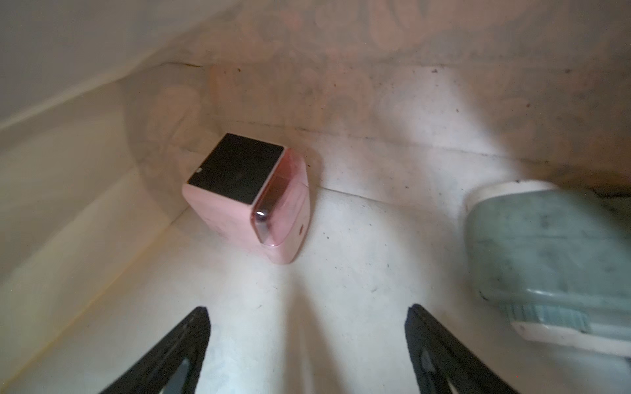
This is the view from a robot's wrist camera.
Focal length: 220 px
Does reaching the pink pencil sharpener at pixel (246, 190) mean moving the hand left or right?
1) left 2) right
1) left
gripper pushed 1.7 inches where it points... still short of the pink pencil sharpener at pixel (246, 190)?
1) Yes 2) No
1) Yes
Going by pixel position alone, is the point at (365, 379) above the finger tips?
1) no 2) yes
1) no
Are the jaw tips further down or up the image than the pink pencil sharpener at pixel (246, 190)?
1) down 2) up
1) down
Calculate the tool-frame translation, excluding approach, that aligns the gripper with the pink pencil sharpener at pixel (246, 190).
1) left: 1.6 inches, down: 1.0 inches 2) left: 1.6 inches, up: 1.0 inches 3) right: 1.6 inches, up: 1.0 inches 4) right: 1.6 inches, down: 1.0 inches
2) left: 1.6 inches, up: 1.0 inches
